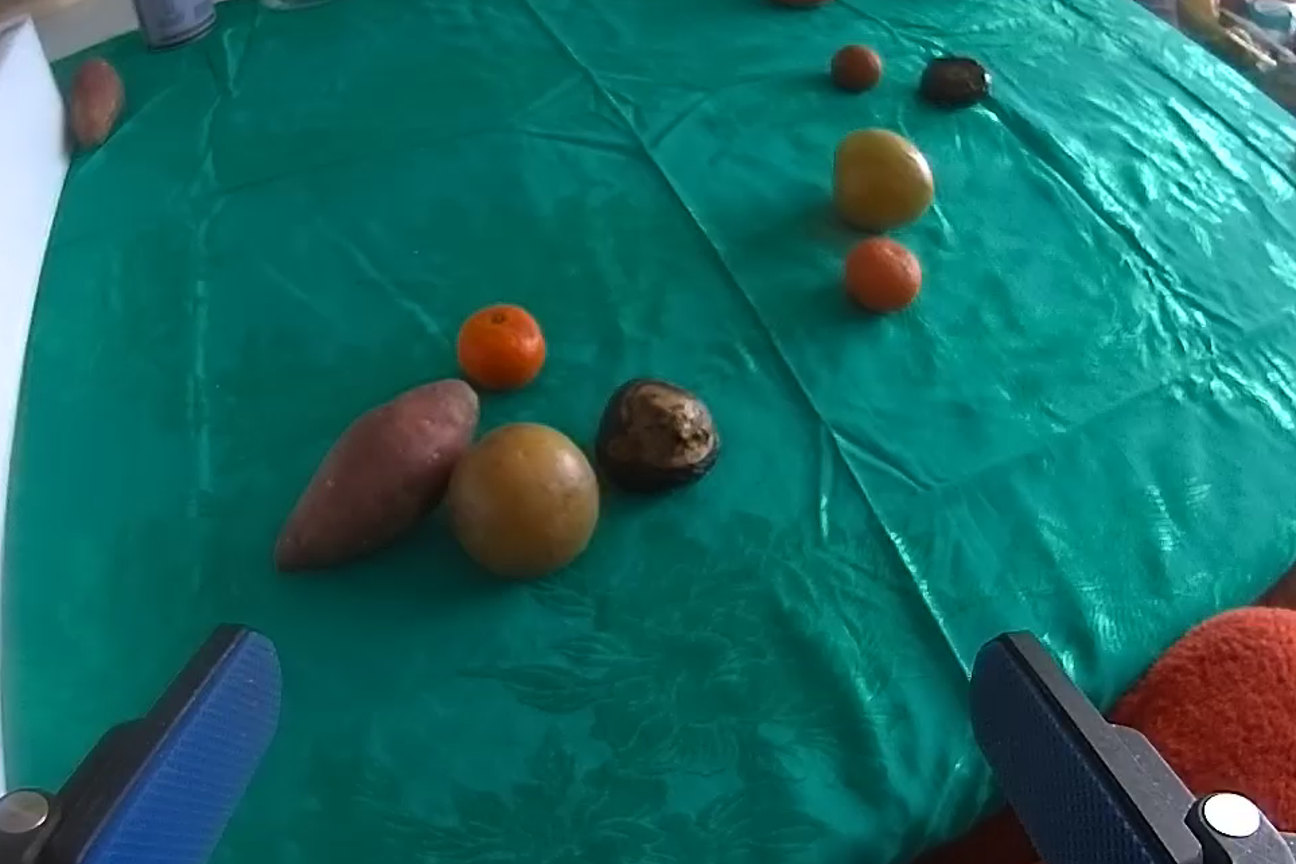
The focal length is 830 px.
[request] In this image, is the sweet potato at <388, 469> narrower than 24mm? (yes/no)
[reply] no
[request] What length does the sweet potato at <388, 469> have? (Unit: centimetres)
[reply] 8.9cm
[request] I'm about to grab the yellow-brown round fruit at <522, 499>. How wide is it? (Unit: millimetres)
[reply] 46mm
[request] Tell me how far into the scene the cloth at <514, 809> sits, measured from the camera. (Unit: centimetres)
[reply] 22.1cm
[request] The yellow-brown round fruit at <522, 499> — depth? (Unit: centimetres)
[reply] 24.7cm
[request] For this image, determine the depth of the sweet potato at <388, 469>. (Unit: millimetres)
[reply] 259mm
